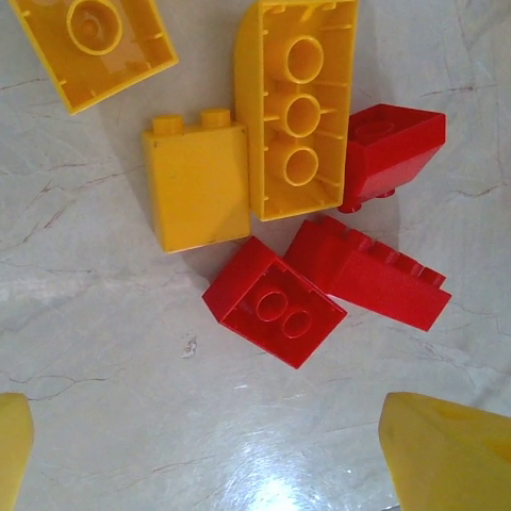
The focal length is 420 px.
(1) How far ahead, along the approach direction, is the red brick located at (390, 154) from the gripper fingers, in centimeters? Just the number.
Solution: 6.6
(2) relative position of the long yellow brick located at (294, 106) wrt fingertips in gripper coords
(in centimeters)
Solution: 2.8 to the right; 5.7 up; 7.0 forward
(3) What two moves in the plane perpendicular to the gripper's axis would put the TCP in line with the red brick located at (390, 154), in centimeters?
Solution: 5.9 to the right; 4.3 up
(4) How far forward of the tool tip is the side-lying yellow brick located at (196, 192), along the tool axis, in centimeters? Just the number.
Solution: 6.2
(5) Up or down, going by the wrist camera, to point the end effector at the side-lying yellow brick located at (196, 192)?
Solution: up
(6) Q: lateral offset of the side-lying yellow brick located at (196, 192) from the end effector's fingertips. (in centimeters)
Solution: 0.3 to the left
